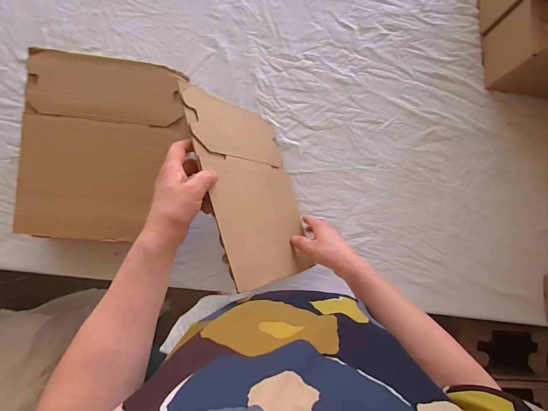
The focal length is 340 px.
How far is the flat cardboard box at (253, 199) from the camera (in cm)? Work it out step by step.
Edge pixels: (197, 87), (256, 289)
Actual size ≈ 33.3 cm
Apparent size = √((256 - 197)² + (289 - 87)²) = 210 px
Depth = focal length · actual size / apparent size = 340 · 33.3 / 210 = 53.9 cm
